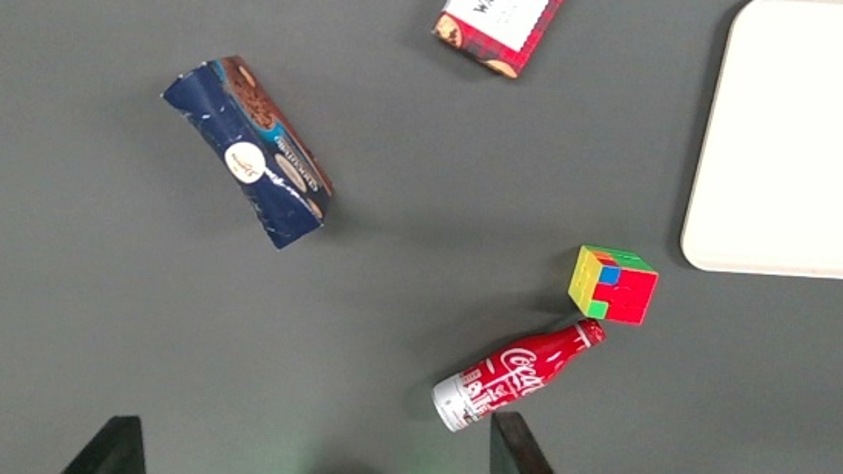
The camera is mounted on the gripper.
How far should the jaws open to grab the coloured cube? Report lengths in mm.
72
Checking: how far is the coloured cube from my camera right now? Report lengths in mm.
510
